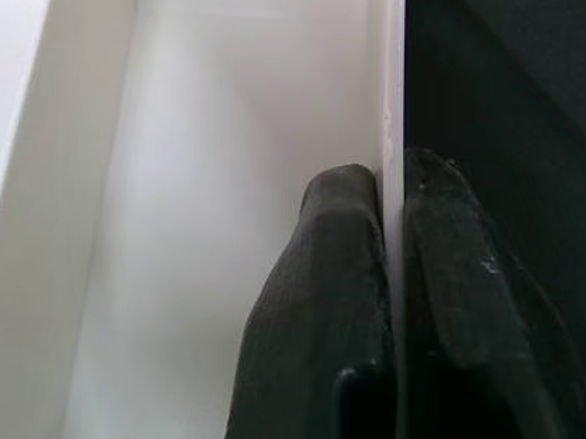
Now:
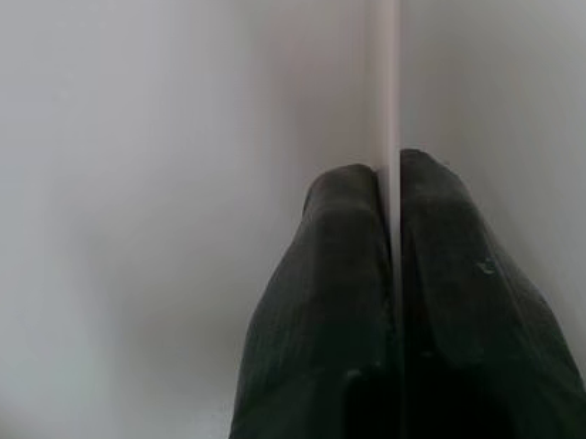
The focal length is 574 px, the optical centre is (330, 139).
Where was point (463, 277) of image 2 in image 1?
on the gripper
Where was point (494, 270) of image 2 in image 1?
on the gripper
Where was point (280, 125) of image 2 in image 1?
[37, 362]
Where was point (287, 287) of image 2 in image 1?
on the gripper
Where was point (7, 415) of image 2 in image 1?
out of view
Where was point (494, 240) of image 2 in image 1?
on the gripper
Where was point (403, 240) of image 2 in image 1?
on the gripper
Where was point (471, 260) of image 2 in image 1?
on the gripper
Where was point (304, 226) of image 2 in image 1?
on the gripper
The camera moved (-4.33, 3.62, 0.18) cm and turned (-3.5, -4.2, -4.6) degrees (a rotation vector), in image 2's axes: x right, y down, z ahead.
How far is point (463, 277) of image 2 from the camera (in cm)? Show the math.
Same point in image 1: it moves with the camera, so can't triangulate
Depth by eye ≈ 6.3 cm
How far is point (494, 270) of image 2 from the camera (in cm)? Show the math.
Same point in image 1: it moves with the camera, so can't triangulate
Depth by eye ≈ 6.4 cm
